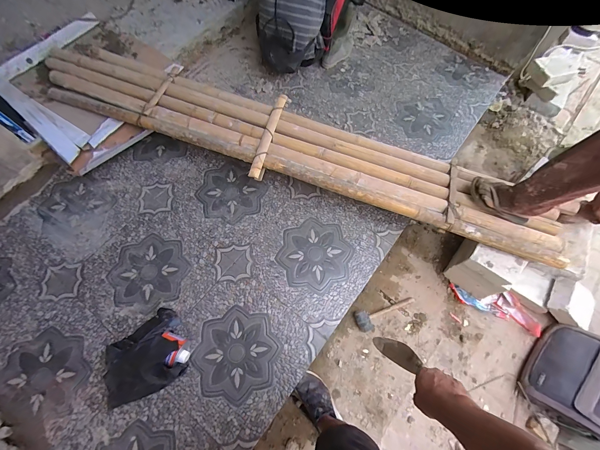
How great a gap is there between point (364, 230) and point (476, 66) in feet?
4.139

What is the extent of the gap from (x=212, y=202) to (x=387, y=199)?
0.781m

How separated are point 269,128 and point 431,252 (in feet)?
3.283

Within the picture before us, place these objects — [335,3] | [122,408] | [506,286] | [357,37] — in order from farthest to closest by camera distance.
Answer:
[357,37] > [335,3] > [506,286] > [122,408]

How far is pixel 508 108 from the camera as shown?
1.641 meters

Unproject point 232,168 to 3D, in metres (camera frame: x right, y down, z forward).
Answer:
(-0.330, -0.276, 1.333)

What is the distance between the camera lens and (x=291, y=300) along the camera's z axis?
43.89 inches

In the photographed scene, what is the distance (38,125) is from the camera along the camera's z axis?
3.632ft

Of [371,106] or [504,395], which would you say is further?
[371,106]

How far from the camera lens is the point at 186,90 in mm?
1226

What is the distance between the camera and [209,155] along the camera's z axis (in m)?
1.362

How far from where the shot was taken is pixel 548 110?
1.679 m

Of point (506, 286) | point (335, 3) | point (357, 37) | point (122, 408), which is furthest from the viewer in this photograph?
point (357, 37)

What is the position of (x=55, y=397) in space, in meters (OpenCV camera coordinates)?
(-0.892, 0.632, 0.991)

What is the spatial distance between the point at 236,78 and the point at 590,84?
2.300m

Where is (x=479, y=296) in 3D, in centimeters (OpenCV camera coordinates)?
(84.6, 33.6, 127.9)

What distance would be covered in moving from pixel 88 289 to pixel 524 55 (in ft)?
7.890

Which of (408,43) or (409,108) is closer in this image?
(409,108)

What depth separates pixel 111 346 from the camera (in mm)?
996

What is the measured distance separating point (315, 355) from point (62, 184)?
4.527 feet

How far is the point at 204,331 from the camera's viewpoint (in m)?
1.065

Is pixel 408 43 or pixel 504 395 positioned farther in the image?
pixel 408 43

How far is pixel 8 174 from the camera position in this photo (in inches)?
46.87
